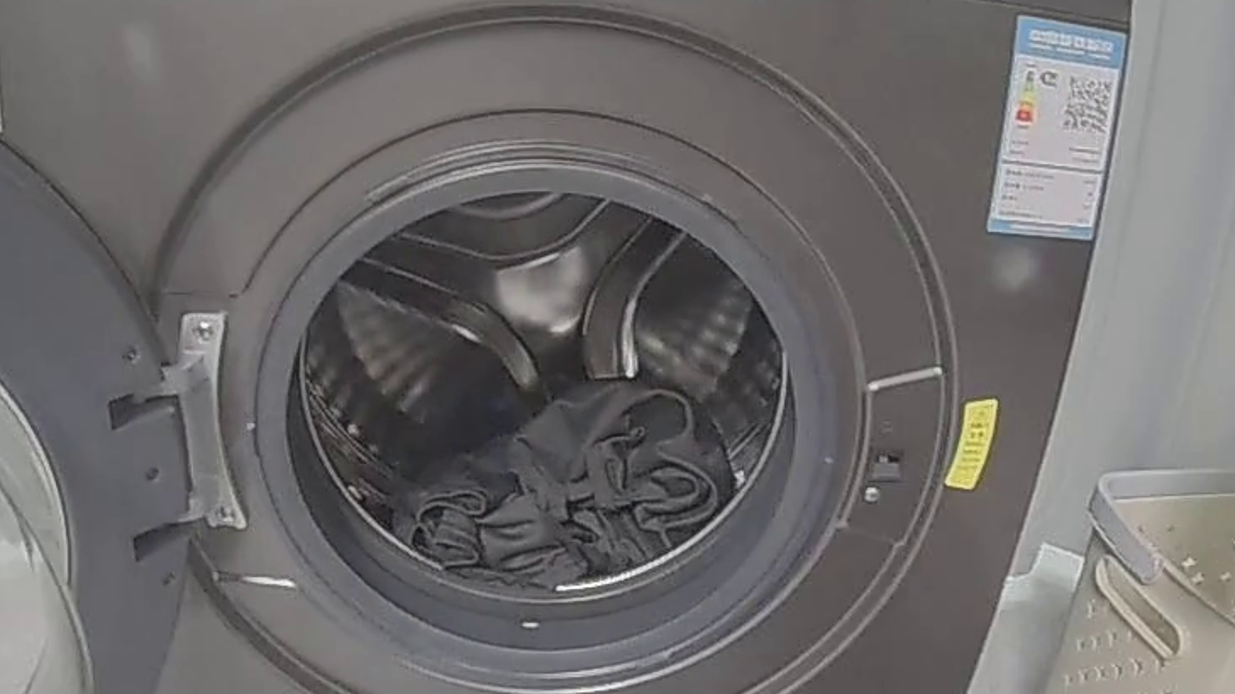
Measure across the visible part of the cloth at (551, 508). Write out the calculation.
Physical size ≈ 22.1 cm
Endpoints: (446, 568), (708, 421)
Apparent size = √((708 - 446)² + (568 - 421)²) = 300 px
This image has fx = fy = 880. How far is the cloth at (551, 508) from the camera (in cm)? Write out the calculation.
Depth = focal length × physical size / apparent size = 880 × 22.1 / 300 = 64.8 cm
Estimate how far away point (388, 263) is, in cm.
74.5
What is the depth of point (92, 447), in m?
0.402
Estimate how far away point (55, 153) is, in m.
0.432
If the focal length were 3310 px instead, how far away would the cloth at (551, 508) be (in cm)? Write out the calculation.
Depth = focal length × physical size / apparent size = 3310 × 22.1 / 300 = 243.8 cm
